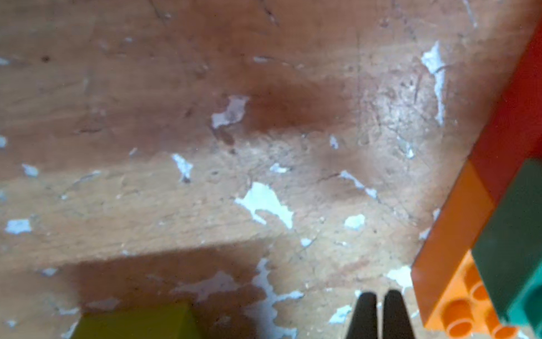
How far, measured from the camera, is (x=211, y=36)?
0.086 metres

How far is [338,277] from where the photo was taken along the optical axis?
0.133 metres

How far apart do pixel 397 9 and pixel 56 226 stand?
10.5 centimetres

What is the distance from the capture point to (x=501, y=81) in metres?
0.085

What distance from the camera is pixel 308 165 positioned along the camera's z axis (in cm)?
10.5

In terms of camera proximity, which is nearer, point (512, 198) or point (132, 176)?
point (512, 198)

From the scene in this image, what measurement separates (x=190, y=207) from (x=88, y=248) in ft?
0.103

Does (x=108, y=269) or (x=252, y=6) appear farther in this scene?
(x=108, y=269)

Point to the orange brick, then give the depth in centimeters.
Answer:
(456, 286), 10.4 centimeters

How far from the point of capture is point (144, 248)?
0.418ft

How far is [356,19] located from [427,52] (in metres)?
0.020

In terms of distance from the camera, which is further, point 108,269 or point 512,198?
point 108,269

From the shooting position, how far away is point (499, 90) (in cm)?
8.7

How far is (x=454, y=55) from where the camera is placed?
3.24 inches

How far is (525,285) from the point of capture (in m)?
0.073

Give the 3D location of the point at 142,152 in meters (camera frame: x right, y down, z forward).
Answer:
(-0.030, -0.005, 0.107)

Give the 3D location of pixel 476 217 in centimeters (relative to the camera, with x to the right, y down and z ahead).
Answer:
(5.5, 1.3, 9.3)

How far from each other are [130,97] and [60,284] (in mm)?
67
